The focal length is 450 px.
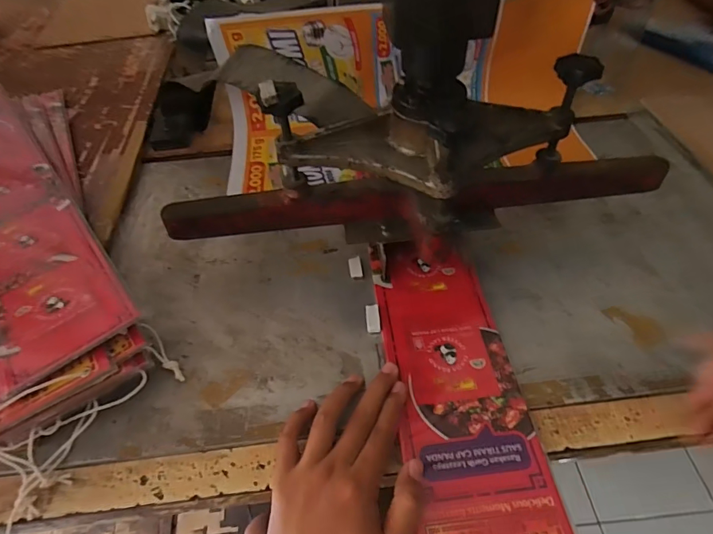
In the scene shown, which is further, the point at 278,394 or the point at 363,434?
the point at 278,394

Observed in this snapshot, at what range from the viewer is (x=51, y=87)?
74.2cm

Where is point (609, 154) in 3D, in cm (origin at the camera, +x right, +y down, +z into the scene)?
(34.8, -15.5, 61.6)

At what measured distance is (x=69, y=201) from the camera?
49.2 cm

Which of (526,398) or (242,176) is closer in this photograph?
(526,398)

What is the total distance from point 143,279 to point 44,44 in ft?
2.34

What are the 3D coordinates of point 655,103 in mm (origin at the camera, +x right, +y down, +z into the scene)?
(505, -276, 756)

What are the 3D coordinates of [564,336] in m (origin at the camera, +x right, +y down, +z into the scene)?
(0.192, 0.064, 0.412)

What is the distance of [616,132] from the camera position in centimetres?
62.8

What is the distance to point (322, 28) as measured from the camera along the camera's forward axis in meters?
0.57

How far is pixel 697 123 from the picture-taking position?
2.293 feet

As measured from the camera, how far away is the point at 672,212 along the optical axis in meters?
0.52

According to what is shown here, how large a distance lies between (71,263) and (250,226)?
17.1 centimetres

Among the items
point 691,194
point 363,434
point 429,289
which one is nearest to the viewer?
point 363,434

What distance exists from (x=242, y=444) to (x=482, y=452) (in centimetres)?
19.0

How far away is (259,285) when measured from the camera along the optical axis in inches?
18.37

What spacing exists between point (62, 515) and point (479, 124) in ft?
1.47

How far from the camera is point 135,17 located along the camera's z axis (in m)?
0.92

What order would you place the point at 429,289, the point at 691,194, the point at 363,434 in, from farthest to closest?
the point at 691,194 > the point at 429,289 > the point at 363,434

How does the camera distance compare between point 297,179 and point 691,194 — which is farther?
point 691,194

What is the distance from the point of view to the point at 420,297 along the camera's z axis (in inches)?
17.58

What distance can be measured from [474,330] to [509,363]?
43mm

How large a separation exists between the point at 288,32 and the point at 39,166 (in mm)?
346
